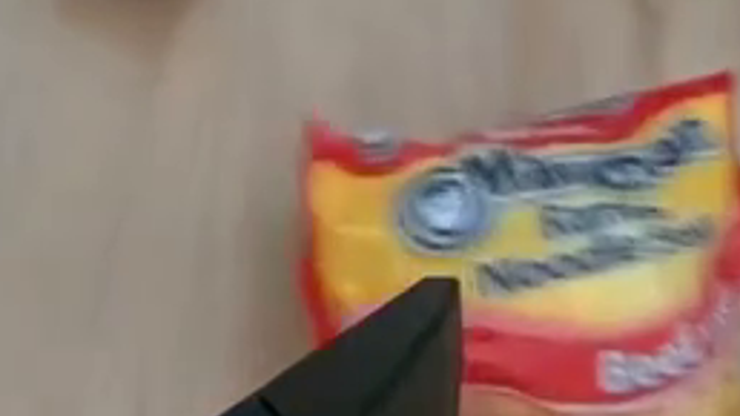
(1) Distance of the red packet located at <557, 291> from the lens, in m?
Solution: Maybe 0.202 meters.
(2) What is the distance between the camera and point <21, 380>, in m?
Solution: Roughly 0.200 meters from the viewpoint.
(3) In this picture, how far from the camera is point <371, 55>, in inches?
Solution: I'd say 10.1 inches.
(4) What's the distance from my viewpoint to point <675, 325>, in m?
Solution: 0.207 meters, roughly.
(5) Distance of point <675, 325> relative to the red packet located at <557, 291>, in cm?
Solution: It comes to 3.1 centimeters.
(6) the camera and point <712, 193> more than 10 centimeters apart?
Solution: Yes
